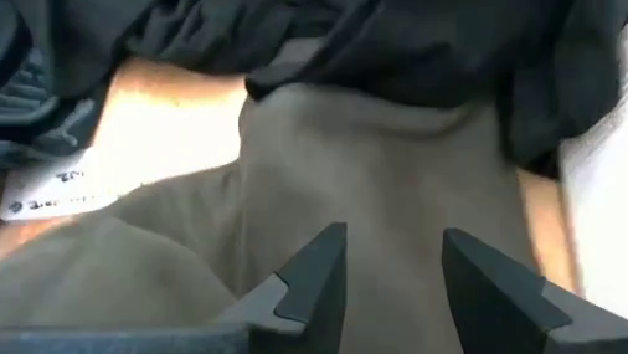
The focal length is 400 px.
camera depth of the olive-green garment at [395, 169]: 7 inches
